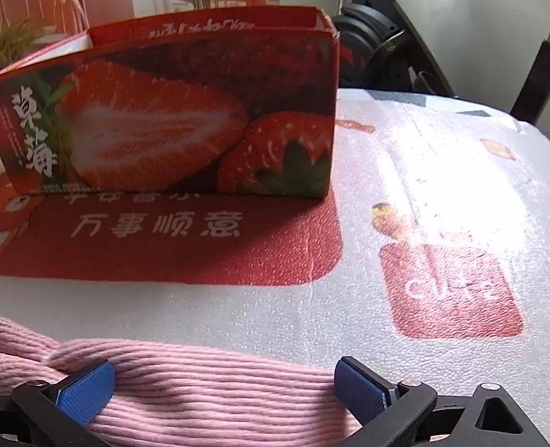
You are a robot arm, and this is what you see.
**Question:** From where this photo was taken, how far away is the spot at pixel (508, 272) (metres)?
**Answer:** 0.23 m

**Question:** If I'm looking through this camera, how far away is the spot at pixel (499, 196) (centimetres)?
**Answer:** 30 cm

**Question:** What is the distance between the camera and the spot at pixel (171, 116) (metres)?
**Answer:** 0.25 m

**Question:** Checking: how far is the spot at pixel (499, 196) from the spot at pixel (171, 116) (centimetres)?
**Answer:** 30 cm

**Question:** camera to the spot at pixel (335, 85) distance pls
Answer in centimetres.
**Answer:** 23 cm

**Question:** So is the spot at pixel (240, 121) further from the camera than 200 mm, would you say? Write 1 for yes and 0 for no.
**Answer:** 1

